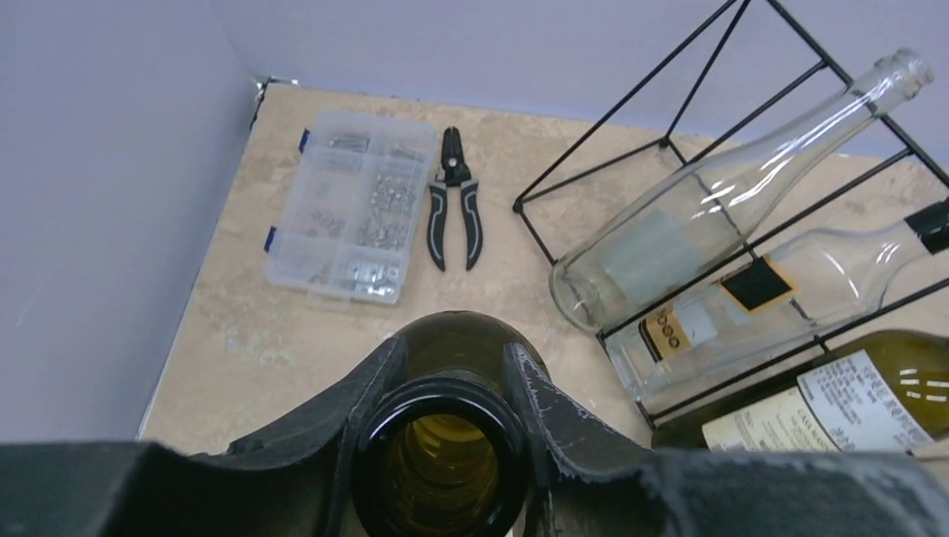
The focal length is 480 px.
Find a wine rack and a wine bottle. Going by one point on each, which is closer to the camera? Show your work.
Wine rack: pixel (664, 142), depth ≈ 55.6 cm
Wine bottle: pixel (683, 226), depth ≈ 38.9 cm
Compare the depths: 38.9 < 55.6
Closer to the camera: wine bottle
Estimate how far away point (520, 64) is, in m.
0.53
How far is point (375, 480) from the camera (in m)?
0.09
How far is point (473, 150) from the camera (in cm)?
56.3
